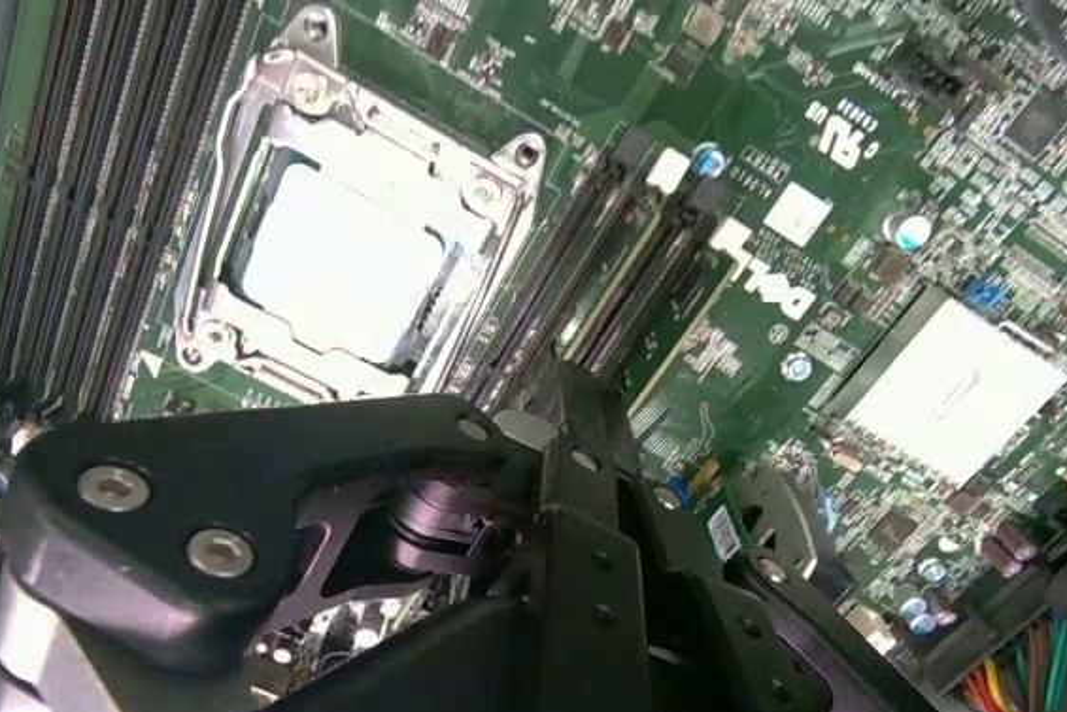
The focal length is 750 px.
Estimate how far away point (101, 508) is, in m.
0.069
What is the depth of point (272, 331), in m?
0.201
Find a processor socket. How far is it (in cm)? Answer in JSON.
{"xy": [355, 244], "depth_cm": 18.9}
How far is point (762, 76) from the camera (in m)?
0.174
